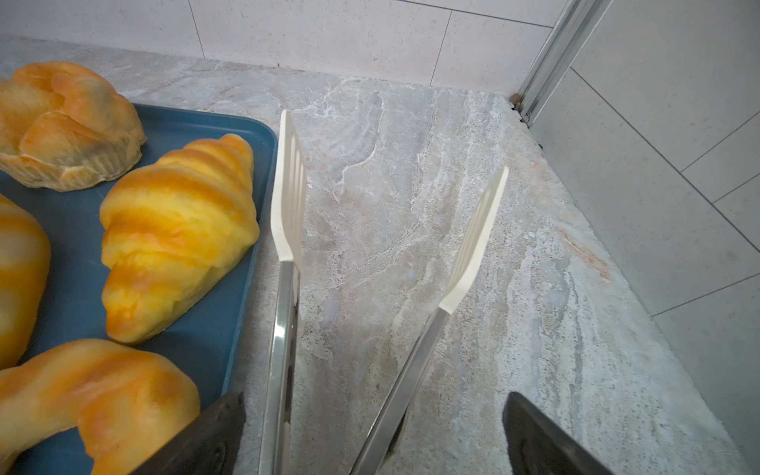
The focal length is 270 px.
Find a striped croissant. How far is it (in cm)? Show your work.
Location: (178, 211)
Opposite edges: (171, 151), (184, 312)
Apparent size = √((184 - 171)² + (312 - 151)²) = 162 px
Physical size ≈ 8.9 cm
Depth = focal length × physical size / apparent size = 270 × 8.9 / 162 = 14.8 cm
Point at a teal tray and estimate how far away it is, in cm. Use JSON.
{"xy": [199, 342], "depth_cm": 14.9}
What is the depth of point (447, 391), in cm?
15.9
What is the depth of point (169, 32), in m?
0.324
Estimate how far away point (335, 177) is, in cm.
24.2
